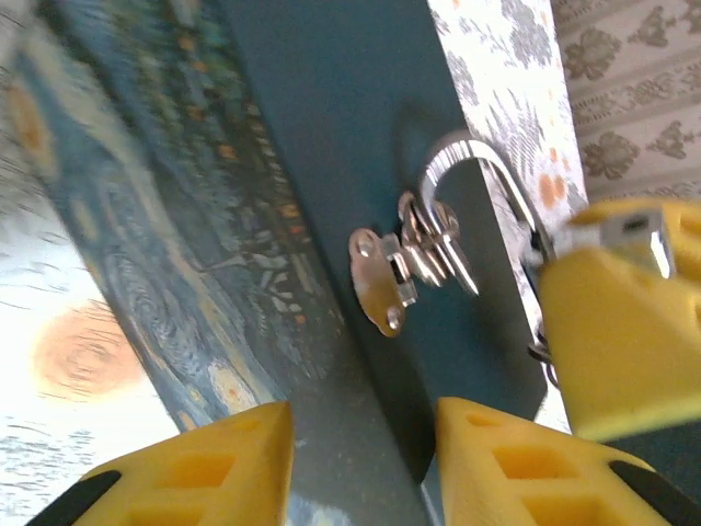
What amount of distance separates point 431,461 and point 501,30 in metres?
0.47

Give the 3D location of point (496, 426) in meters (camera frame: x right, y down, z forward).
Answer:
(0.025, 0.029, 0.076)

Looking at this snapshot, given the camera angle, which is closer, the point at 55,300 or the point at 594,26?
the point at 55,300

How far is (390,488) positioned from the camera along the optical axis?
3.57 inches

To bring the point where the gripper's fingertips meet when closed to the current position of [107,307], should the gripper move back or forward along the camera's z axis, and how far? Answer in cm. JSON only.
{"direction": "forward", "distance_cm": 7.3}

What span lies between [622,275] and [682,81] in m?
0.60

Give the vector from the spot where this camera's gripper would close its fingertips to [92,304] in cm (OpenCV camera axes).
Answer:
(-10.3, -1.9, 7.0)

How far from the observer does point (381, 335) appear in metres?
0.09

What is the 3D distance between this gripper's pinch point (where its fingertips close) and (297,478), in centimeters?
3.8

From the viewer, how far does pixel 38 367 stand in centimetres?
15.0

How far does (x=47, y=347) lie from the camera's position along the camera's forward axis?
152mm

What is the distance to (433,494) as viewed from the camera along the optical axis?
0.09 metres

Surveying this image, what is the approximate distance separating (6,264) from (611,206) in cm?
18.8

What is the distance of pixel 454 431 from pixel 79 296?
0.491 ft

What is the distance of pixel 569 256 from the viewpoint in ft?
0.30

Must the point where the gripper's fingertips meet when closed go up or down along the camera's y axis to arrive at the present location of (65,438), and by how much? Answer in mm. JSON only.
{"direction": "down", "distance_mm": 29}

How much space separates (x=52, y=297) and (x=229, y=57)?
129 mm

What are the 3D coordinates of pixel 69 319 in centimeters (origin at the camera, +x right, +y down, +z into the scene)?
(-10.6, 2.1, 15.7)

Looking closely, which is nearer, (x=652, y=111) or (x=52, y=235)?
(x=52, y=235)

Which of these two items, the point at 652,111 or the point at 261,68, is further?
the point at 652,111

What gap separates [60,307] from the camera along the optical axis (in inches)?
6.14

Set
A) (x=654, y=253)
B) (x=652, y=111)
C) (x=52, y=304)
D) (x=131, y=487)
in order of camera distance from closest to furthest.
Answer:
(x=131, y=487), (x=654, y=253), (x=52, y=304), (x=652, y=111)

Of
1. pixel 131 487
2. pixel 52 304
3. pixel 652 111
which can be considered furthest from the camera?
pixel 652 111

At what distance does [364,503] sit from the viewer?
10.0 cm

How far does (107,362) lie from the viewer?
0.17 metres

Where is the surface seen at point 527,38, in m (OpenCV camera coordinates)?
(0.197, -0.256, 0.482)
